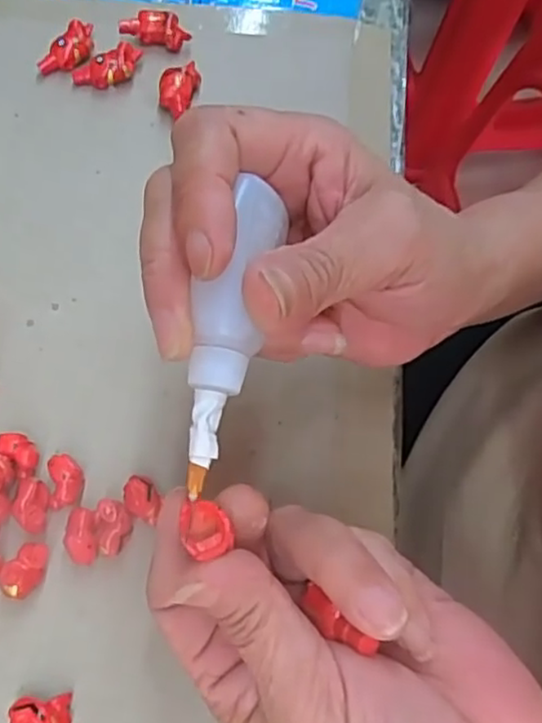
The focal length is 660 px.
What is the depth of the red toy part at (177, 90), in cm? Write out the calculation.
Endpoints: (177, 66), (177, 119)
Actual size ≈ 2.7 cm
Apparent size = 119 − 66 = 53 px
Depth = focal length × actual size ÷ apparent size = 660 × 2.7 ÷ 53 = 33.6 cm
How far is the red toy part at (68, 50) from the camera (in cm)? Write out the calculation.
Endpoints: (91, 24), (45, 76)
Actual size ≈ 3.7 cm
Apparent size = √((91 − 45)² + (76 − 24)²) = 69 px
Depth = focal length × actual size ÷ apparent size = 660 × 3.7 ÷ 69 = 35.4 cm
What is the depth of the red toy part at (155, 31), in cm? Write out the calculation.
Endpoints: (122, 19), (191, 38)
Actual size ≈ 3.9 cm
Apparent size = √((191 − 122)² + (38 − 19)²) = 72 px
Depth = focal length × actual size ÷ apparent size = 660 × 3.9 ÷ 72 = 35.8 cm
